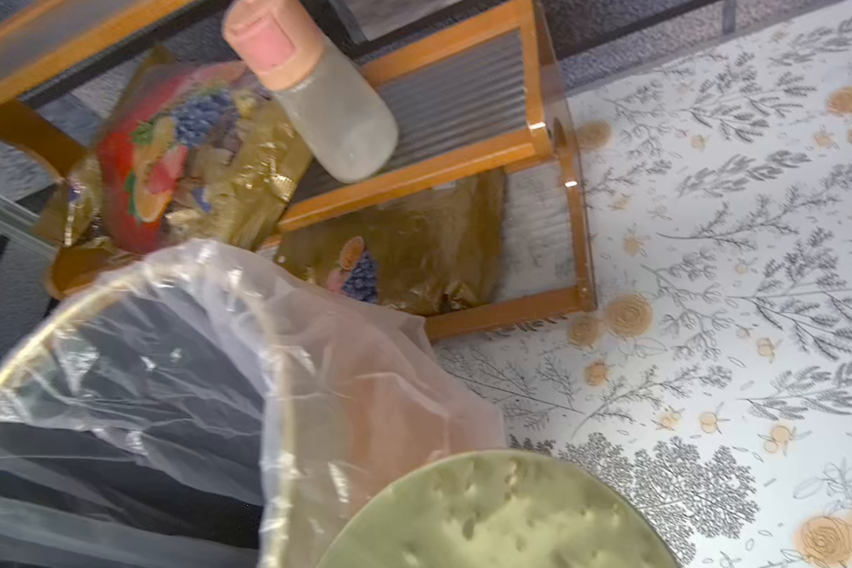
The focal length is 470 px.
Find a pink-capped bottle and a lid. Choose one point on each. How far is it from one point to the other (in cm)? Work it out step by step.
Pink-capped bottle: pixel (338, 111), depth ≈ 32.5 cm
Lid: pixel (271, 32), depth ≈ 27.6 cm
Gap in the image plane ≈ 3.2 cm
Depth gap = 32.5 - 27.6 = 4.9 cm
Total distance = √(gap in the image plane² + depth gap²) = √(3.2² + 4.9²) = 5.9 cm
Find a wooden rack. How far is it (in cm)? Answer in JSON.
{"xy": [474, 94], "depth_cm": 35.1}
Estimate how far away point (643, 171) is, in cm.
46.3
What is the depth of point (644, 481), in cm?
35.7
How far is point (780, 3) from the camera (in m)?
0.491
